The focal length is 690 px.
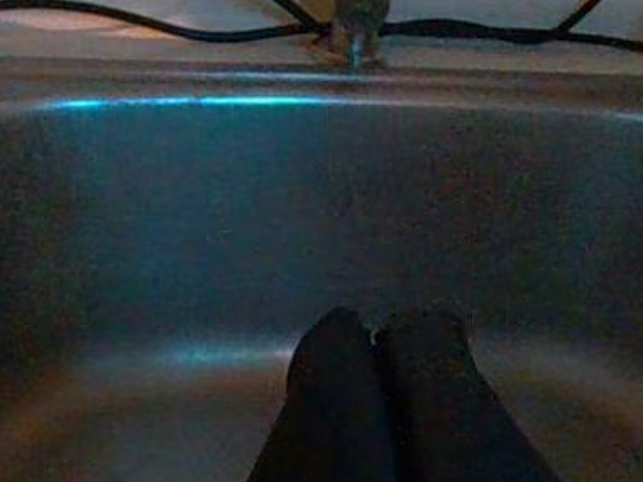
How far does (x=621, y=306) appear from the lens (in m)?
0.396

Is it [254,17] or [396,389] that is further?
[254,17]

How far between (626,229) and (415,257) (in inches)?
4.60

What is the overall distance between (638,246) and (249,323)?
0.723ft

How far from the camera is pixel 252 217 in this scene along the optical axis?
35.3 cm

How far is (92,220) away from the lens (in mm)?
329

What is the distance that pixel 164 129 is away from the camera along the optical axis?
0.325 metres

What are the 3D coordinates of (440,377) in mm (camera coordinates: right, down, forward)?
(13, 15, 75)

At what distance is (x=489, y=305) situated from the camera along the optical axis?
1.322 feet

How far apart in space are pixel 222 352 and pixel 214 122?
13.0 cm

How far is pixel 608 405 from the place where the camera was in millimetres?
401

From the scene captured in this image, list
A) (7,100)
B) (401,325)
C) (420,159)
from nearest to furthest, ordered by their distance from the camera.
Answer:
(401,325) → (7,100) → (420,159)

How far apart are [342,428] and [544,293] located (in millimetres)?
357

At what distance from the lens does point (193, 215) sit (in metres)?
0.346

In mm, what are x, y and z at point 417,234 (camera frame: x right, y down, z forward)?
(52, -3, 375)

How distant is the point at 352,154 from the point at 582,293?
16.3 centimetres

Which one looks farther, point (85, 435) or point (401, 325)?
point (85, 435)

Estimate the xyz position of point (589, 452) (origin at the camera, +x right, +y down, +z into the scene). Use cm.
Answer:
(15.3, 12.1, 38.1)

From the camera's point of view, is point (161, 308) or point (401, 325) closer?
point (401, 325)

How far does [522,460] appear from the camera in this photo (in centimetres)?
6.3

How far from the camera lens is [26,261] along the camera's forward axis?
0.317m

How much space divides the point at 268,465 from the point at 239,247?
293 mm

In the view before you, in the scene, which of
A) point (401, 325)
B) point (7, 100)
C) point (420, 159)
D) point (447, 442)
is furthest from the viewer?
point (420, 159)
